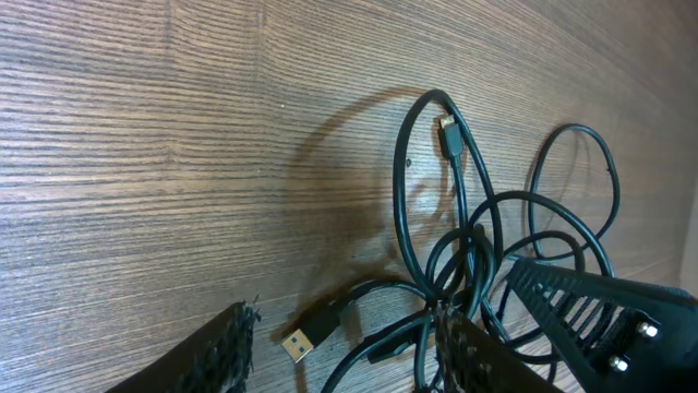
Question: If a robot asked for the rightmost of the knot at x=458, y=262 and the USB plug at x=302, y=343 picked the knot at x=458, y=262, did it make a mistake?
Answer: no

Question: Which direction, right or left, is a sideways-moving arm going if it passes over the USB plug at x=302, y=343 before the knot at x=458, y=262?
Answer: right

